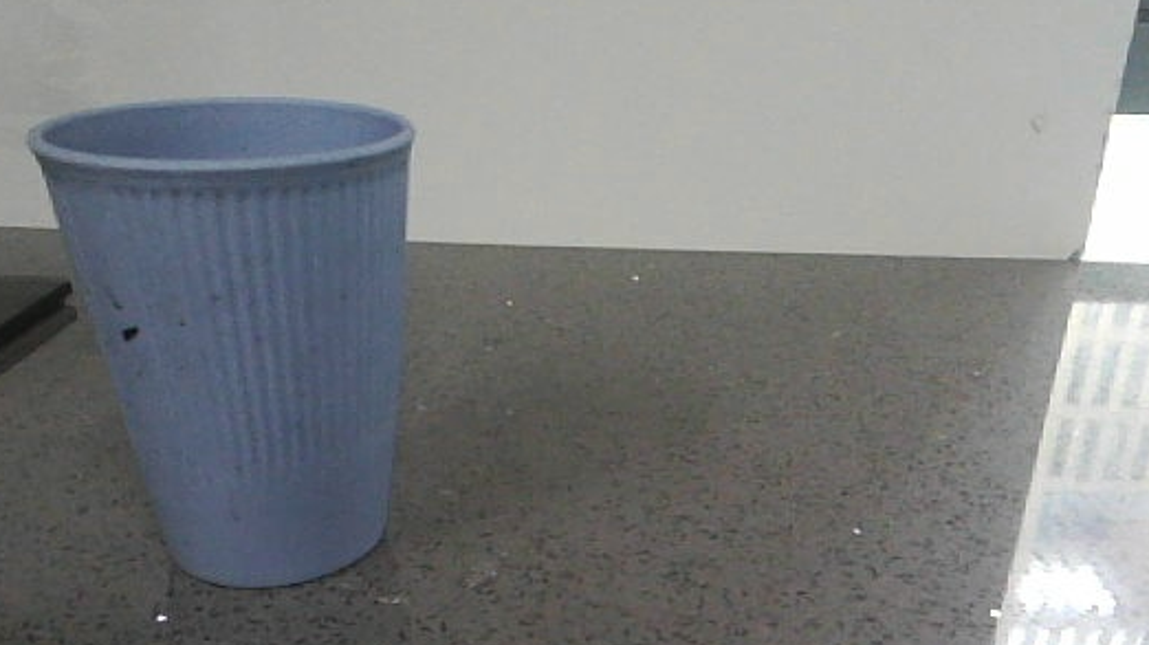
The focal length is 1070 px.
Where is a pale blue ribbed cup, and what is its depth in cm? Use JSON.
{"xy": [234, 227], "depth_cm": 22.1}
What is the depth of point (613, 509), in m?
0.312
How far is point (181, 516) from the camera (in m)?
0.263
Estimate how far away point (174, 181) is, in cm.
21.4
